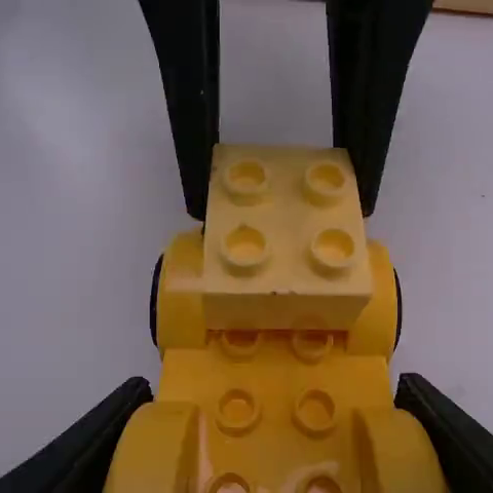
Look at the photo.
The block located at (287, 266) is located 1.4 in from the end effector's fingertips.
